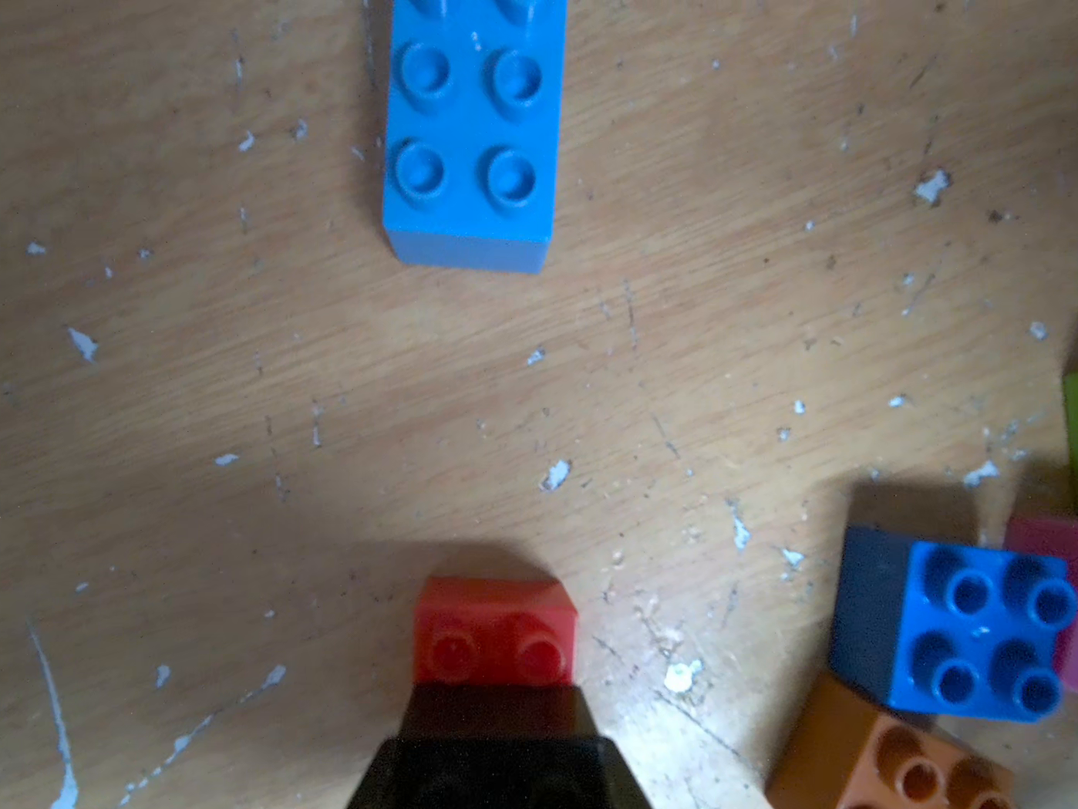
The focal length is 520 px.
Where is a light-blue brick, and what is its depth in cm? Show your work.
Pixel: (469, 137)
Edge pixels: (386, 126), (559, 137)
Apparent size = sqrt((559 - 386)**2 + (137 - 126)**2) = 173 px
True size ~ 3.0 cm
Depth = focal length * true size / apparent size = 520 * 3.0 / 173 = 9.0 cm
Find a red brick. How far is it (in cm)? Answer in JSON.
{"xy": [495, 632], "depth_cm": 9.9}
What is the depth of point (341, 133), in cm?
10.9
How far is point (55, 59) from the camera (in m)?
0.106
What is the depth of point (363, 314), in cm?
11.2
